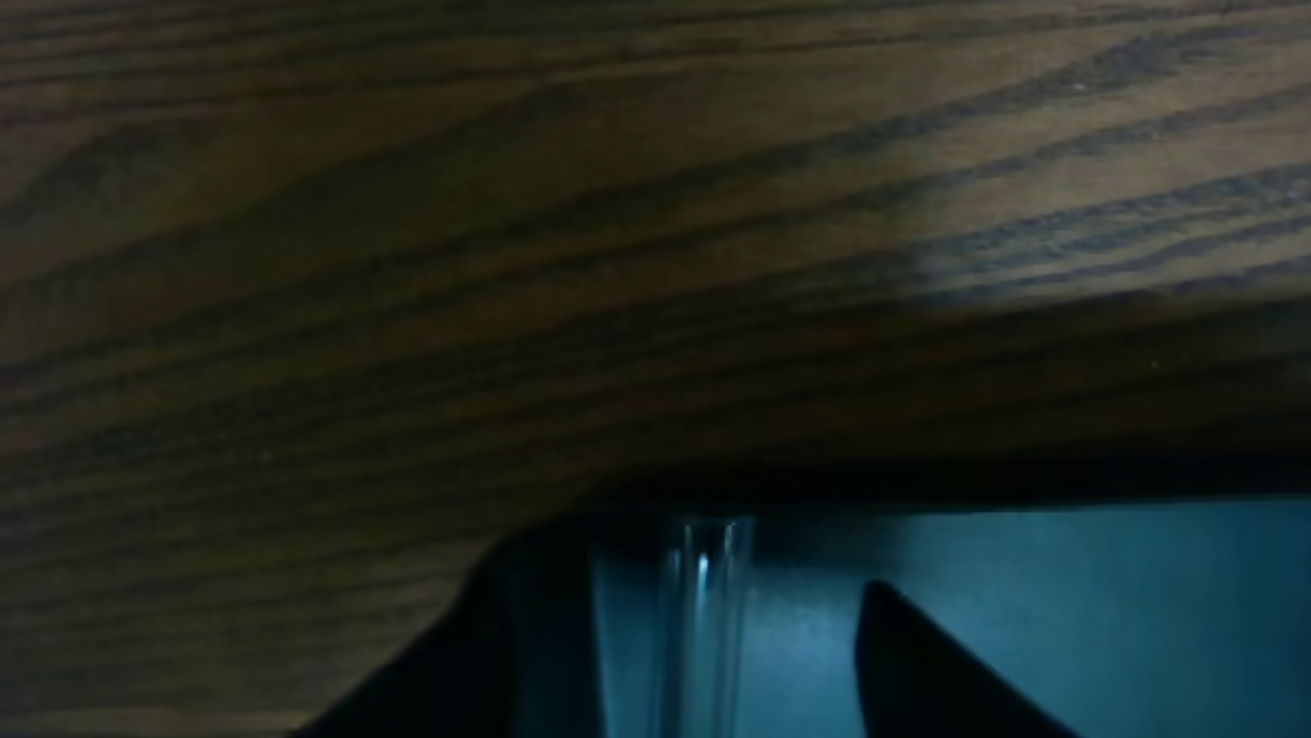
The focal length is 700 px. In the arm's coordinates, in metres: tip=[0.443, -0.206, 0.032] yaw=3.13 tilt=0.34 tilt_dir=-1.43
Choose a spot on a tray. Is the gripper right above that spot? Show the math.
Tray: at (1129, 608)
Where the gripper would land: (696, 524)
Error right in the image ≈ 0.083 m
Error up in the image ≈ -0.013 m
Image right, in the arm's axes = (cos(yaw), sin(yaw)) = (cos(3.13), sin(3.13)) = (-1.000, 0.012)
Image up, in the arm's axes = (-sin(yaw), cos(yaw)) = (-0.012, -1.000)
Move = error right × image right + error up × image up = 0.083 × (-1.000, 0.012) + (-0.013) × (-0.012, -1.000) = (-0.083, 0.014) m
New position = tip + move = (0.443, -0.206) + (-0.083, 0.014) = (0.360, -0.192) m
Length of the move = √((-0.083)² + 0.014²) = 0.084 m
Lined up (within 0.02 m)? 0.084 ≥ 0.02, so no
